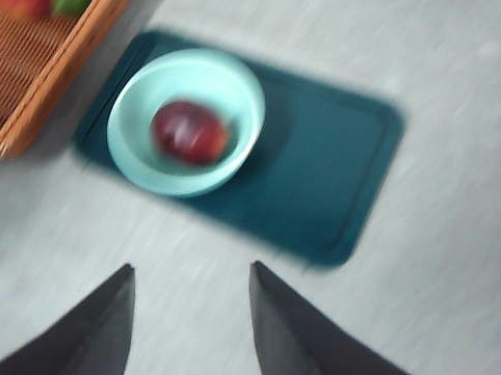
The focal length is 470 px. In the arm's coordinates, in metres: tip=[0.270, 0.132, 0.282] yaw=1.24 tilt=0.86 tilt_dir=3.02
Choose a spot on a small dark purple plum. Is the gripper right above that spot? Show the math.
Small dark purple plum: at (189, 131)
Where the gripper would land: (267, 359)
Offset right in the image ≈ -0.046 m
Offset up in the image ≈ 0.161 m
Image right, in the arm's axes = (cos(yaw), sin(yaw)) = (cos(1.24), sin(1.24)) = (0.325, 0.946)
Image up, in the arm's axes = (-sin(yaw), cos(yaw)) = (-0.946, 0.325)
Move = offset right * image right + offset up * image up = -0.046 * (0.325, 0.946) + 0.161 * (-0.946, 0.325) = (-0.167, 0.009) m
New position = tip + move = (0.270, 0.132) + (-0.167, 0.009) = (0.103, 0.141) m
Length of the move = sqrt((-0.167)^2 + 0.009^2) = 0.167 m
Lined up (within 0.02 m)? 0.167 >= 0.02, so no
